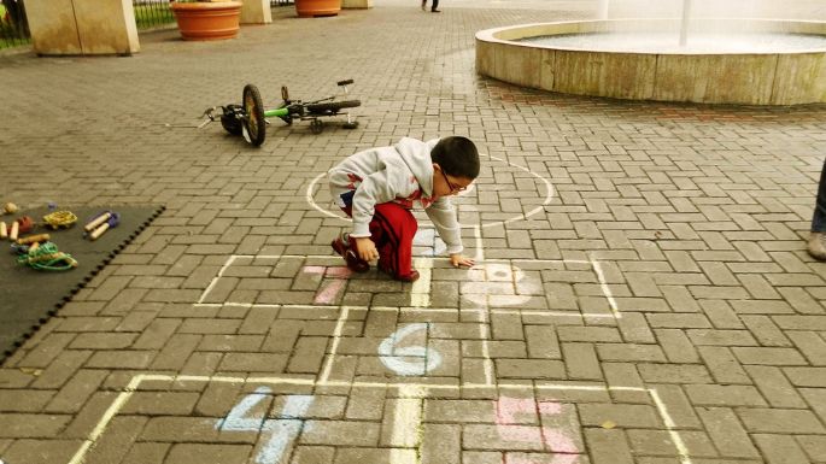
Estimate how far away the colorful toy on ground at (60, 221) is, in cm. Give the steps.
Endpoints: (42, 222), (78, 217)
Actual span ≈ 26.8 cm
Apparent span = sqrt((78 - 42)^2 + (222 - 217)^2) = 36 px
Focal length ≈ 650 px
Depth = focal length * actual span / apparent span = 650 * 26.8 / 36 = 483.9 cm
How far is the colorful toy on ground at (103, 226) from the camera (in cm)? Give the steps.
Endpoints: (84, 236), (118, 213)
Actual span ≈ 30.3 cm
Apparent span = sqrt((118 - 84)^2 + (236 - 213)^2) = 41 px
Depth = focal length * actual span / apparent span = 650 * 30.3 / 41 = 480.4 cm
